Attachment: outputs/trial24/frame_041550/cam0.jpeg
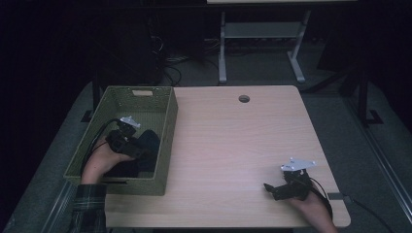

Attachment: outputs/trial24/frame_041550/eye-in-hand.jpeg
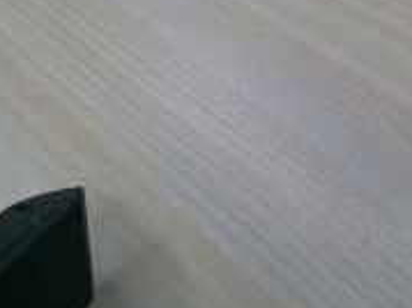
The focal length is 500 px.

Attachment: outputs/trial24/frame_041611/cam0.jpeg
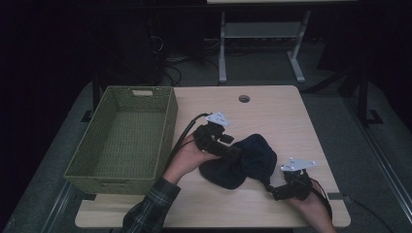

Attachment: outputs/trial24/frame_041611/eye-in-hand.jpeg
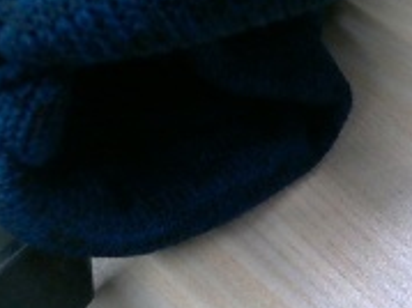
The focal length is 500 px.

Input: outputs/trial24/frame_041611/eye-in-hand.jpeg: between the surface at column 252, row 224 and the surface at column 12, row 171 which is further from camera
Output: the surface at column 252, row 224
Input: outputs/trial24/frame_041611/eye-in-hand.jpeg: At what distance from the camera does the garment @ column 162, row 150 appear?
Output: 9.1 centimetres
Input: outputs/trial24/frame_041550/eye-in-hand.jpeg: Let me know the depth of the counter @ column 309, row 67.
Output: 12.3 centimetres
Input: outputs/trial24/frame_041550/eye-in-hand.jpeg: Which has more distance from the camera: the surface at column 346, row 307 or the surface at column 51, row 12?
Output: the surface at column 51, row 12
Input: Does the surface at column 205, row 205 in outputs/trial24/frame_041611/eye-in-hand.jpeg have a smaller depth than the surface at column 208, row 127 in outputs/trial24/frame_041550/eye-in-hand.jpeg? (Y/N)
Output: Y
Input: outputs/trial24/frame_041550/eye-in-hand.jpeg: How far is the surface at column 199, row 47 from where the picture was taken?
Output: 13.0 centimetres
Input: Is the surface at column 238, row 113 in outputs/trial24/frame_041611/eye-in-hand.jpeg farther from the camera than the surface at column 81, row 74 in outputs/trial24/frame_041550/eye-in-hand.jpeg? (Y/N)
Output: N
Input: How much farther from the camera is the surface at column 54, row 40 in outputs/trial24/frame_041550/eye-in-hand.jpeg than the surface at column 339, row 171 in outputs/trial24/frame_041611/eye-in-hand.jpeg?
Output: 2.8 centimetres
